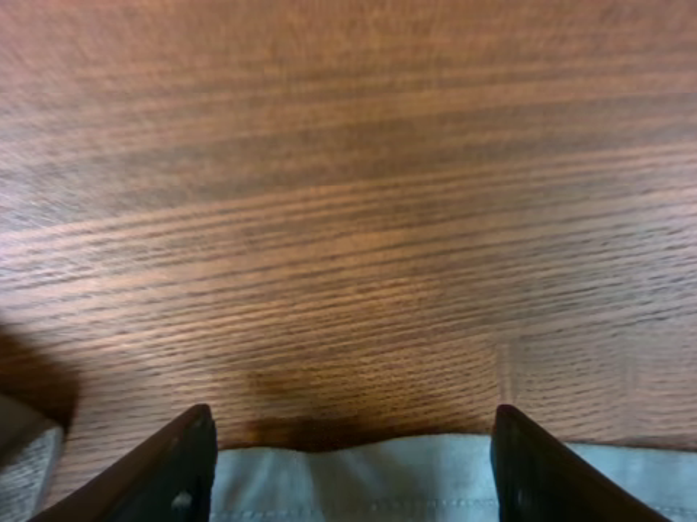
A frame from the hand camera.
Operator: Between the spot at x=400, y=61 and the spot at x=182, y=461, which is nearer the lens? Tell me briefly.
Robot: Pretty sure it's the spot at x=182, y=461.
